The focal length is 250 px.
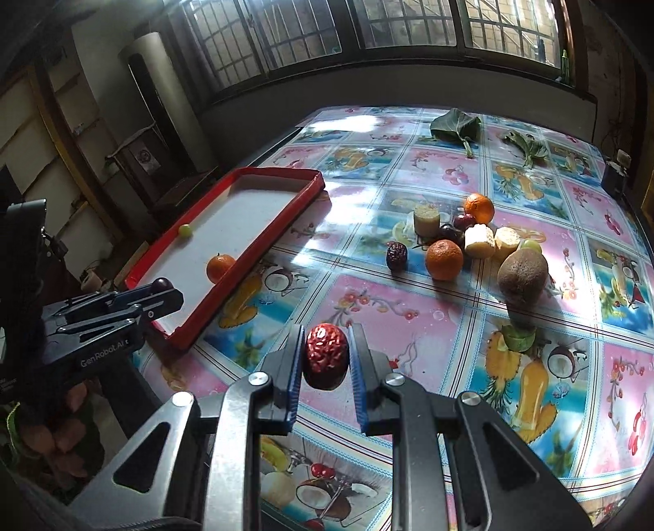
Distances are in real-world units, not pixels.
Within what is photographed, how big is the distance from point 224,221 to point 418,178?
30.1 cm

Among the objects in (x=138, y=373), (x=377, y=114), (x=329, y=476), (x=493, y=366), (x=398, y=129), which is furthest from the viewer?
(x=377, y=114)

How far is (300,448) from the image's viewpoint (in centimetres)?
14.8

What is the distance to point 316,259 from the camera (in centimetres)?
27.2

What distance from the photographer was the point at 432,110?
0.471m

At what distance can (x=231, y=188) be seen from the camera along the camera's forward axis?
1.432 feet

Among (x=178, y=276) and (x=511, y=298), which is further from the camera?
(x=178, y=276)

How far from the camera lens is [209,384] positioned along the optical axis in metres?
0.199

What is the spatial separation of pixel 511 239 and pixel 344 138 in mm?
414

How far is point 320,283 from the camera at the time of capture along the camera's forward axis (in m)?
0.248

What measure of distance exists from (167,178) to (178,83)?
790 mm

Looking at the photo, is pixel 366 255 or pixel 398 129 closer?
pixel 366 255

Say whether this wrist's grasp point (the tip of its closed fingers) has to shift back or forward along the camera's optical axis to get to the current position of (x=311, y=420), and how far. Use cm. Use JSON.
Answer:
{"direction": "forward", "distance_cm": 3.4}

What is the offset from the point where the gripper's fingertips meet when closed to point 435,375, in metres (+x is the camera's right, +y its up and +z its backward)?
(0.082, -0.043, -0.033)

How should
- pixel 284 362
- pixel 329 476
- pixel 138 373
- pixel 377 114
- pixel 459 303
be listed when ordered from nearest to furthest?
1. pixel 284 362
2. pixel 329 476
3. pixel 459 303
4. pixel 138 373
5. pixel 377 114

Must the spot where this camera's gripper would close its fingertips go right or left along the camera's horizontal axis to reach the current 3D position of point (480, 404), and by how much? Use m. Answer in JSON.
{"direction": "right", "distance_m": 0.048}

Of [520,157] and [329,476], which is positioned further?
[520,157]

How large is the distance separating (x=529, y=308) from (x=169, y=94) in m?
2.157

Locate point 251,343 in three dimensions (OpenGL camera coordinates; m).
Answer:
(-0.067, -0.069, -0.221)

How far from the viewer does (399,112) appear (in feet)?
1.638

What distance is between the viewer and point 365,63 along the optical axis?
981 mm

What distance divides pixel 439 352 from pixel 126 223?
2.177m

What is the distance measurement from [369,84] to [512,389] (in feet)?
4.683

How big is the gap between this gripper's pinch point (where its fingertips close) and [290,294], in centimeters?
12.5

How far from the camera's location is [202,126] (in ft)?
5.535

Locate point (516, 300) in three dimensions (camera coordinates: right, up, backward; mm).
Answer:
(158, -25, -161)

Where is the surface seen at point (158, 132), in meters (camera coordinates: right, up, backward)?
(-1.170, 0.970, -1.293)
